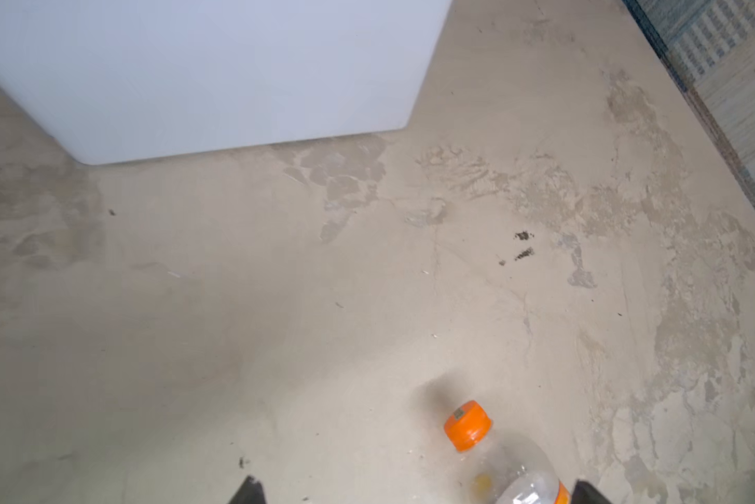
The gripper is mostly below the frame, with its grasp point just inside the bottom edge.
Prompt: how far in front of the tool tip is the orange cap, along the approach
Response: approx. 4.2 in

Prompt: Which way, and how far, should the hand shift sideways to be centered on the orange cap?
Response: 1.3 in to the right

